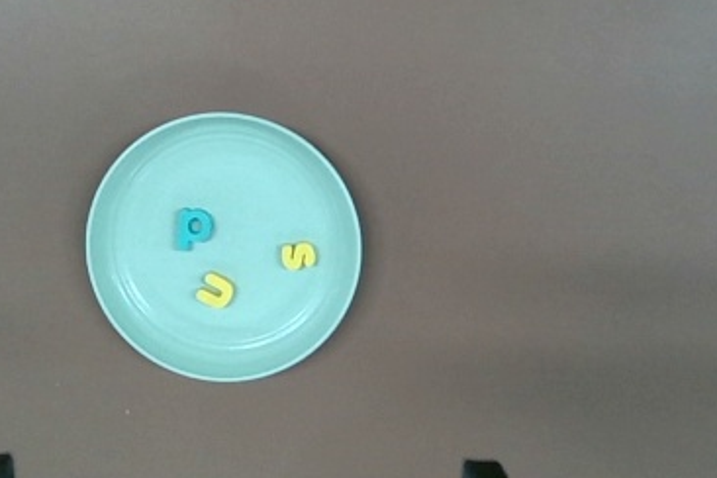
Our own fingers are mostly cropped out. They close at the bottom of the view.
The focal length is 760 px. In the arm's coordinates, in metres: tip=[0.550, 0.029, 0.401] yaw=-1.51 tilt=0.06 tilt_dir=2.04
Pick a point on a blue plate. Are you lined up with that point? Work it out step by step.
Blue plate: pixel (222, 232)
Where the gripper would land: (302, 207)
Error right in the picture ≈ -0.060 m
Error up in the picture ≈ -0.018 m
Picture right, in the arm's axes = (cos(yaw), sin(yaw)) = (cos(-1.51), sin(-1.51)) = (0.061, -0.998)
Picture up, in the arm's axes = (-sin(yaw), cos(yaw)) = (0.998, 0.061)
Move = error right * picture right + error up * picture up = -0.060 * (0.061, -0.998) + (-0.018) * (0.998, 0.061) = (-0.022, 0.059) m
Goal = tip + move = (0.550, 0.029) + (-0.022, 0.059) = (0.528, 0.088) m
Distance to move = sqrt((-0.022)^2 + 0.059^2) = 0.063 m
Lined up (within 0.02 m)? 0.063 >= 0.02, so no
